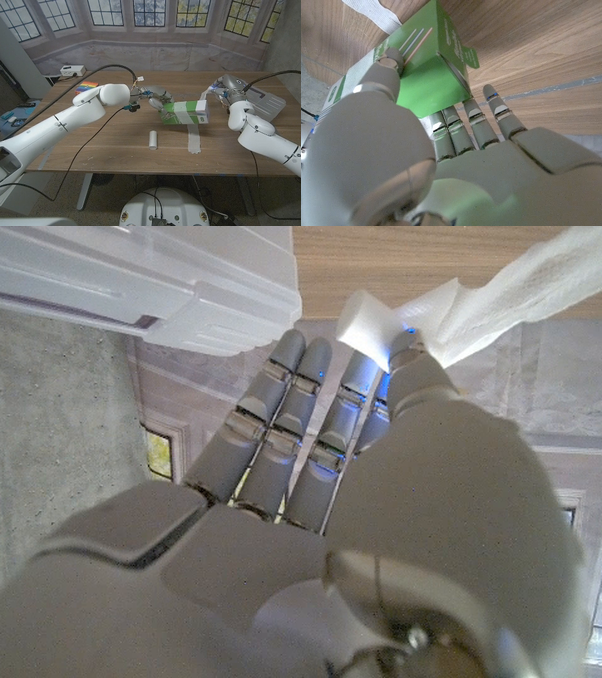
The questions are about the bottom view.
[request] What is the distance between the camera and the point at (x=133, y=429)?
[reply] 699mm
[request] What is the distance between the camera and the point at (x=11, y=569)?
[reply] 447mm
[request] What is the distance between the camera and the point at (x=139, y=479)?
[reply] 719mm
[request] What is the distance between the camera and the point at (x=320, y=400)?
[reply] 510mm
[request] What is the distance between the camera and the point at (x=203, y=331)?
[reply] 235mm
[request] What is the distance between the camera and the point at (x=563, y=324)?
[reply] 462mm
[request] How far is the point at (x=38, y=436) from where the picture was taken?
[reply] 490mm
